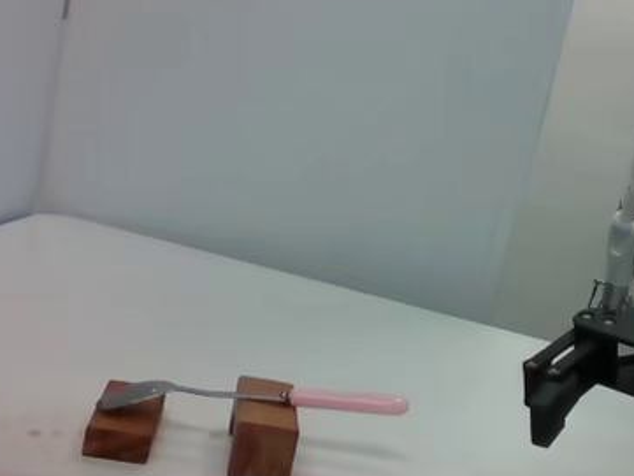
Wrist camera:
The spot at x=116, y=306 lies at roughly 28.3 inches from the camera.
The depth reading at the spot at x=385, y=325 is 31.3 inches.
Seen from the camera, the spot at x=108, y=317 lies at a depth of 27.4 inches.
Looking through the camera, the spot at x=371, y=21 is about 33.7 inches away.
